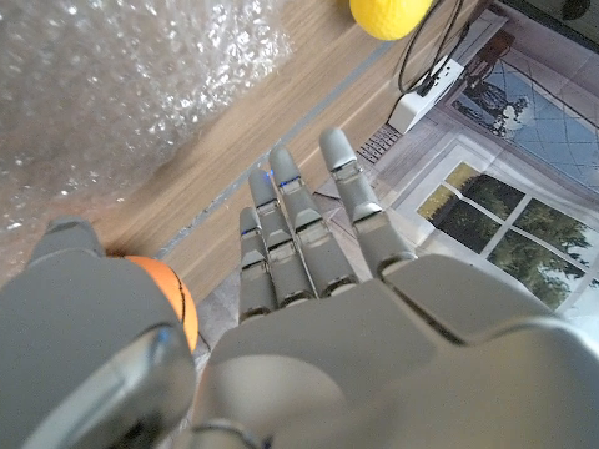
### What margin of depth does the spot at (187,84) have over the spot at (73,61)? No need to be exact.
My estimate is 57 mm.

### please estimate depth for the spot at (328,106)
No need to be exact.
Approximately 362 mm.

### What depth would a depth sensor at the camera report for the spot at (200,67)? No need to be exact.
The spot at (200,67) sits about 174 mm away.

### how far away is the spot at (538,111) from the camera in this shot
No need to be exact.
The camera is 635 mm from the spot at (538,111).

